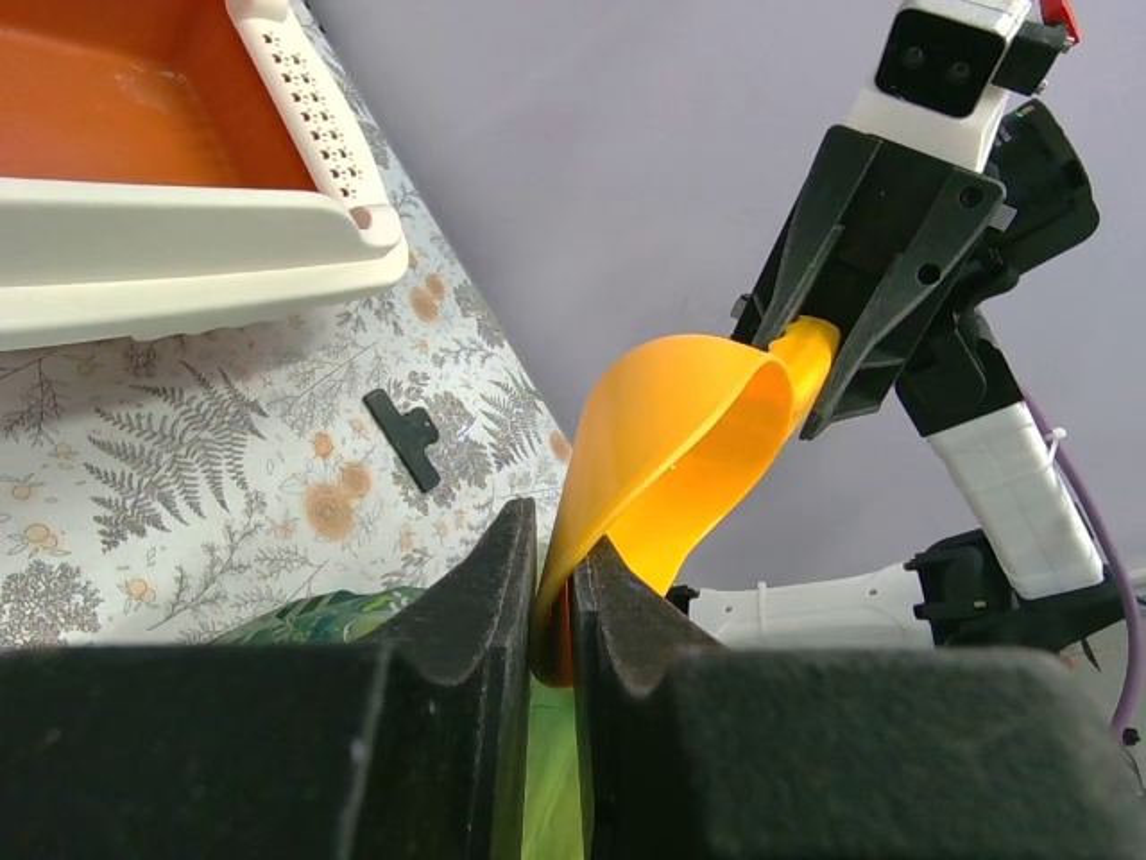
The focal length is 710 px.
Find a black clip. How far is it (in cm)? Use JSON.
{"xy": [412, 430], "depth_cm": 64.3}
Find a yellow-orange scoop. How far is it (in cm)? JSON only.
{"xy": [686, 421], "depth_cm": 13.2}
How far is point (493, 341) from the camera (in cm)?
82.6
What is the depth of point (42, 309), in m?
0.311
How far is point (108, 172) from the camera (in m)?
0.483
